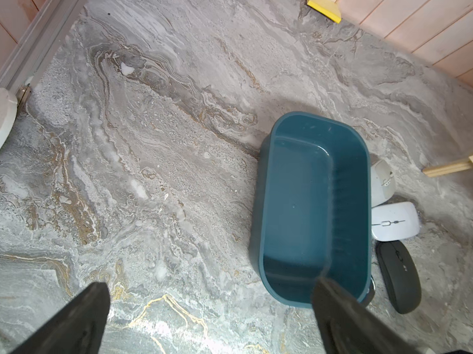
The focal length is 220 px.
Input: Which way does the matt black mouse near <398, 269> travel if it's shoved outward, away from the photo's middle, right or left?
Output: right
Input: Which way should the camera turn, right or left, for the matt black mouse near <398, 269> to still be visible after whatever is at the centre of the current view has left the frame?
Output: right
